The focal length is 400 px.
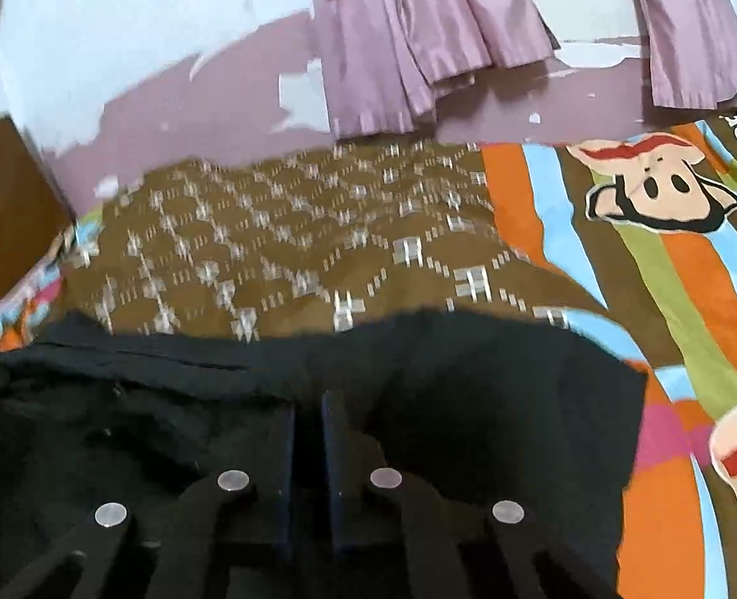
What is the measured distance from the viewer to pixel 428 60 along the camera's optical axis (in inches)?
24.45

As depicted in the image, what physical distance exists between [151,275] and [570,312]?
533mm

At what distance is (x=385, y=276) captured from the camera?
0.33 metres

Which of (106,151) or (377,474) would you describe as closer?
(377,474)

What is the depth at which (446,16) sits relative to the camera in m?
0.58

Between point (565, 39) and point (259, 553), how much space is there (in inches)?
36.60

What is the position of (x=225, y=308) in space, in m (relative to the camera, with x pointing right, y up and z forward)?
(-0.146, -0.010, 0.385)

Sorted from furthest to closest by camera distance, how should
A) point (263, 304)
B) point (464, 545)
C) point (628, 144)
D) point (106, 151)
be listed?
point (106, 151) → point (628, 144) → point (263, 304) → point (464, 545)

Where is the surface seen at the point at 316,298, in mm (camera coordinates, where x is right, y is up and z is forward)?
(-45, 1, 342)

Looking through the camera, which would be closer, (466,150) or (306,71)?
(466,150)

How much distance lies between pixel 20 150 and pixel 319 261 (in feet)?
3.75

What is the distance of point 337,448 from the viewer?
0.09 metres

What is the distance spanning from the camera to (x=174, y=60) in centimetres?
73.9

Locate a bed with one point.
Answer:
[685,267]

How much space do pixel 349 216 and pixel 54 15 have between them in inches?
41.94

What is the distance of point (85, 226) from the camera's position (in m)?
0.71

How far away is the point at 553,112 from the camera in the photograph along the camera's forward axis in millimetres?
733

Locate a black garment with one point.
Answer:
(473,389)

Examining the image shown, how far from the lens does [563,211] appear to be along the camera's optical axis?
50.8cm
